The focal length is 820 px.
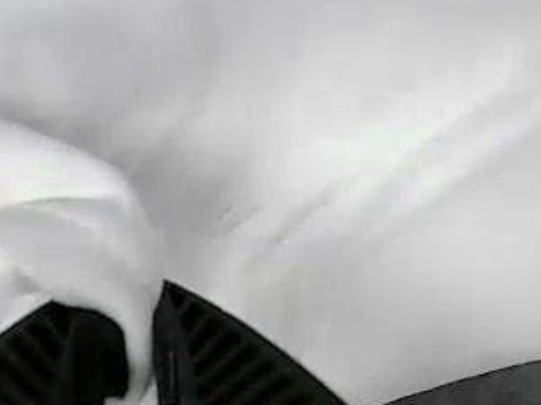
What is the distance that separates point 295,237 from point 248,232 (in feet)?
0.039

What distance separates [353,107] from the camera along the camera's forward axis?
21.0cm

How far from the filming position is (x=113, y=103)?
194mm

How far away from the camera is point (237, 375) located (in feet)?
0.349

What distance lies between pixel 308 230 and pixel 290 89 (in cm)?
3.6

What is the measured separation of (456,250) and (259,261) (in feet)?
0.175

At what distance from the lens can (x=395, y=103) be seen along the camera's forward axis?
213 millimetres

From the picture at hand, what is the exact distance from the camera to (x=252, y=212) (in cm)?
20.6

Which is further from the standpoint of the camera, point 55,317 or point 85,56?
point 85,56

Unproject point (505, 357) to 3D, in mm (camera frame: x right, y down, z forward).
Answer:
(63, 41, 235)

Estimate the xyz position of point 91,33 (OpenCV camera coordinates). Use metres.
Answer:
(-0.043, -0.041, 0.196)

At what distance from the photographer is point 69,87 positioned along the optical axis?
193mm

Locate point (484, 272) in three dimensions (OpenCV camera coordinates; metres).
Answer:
(0.055, 0.018, 0.227)

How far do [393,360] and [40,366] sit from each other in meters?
0.138

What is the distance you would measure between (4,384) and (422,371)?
15.2cm

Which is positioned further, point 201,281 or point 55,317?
point 201,281

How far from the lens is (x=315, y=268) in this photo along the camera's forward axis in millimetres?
213

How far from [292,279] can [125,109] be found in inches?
2.37

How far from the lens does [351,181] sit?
0.691 ft

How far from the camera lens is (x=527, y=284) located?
230mm

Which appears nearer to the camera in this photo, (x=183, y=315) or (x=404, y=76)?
(x=183, y=315)
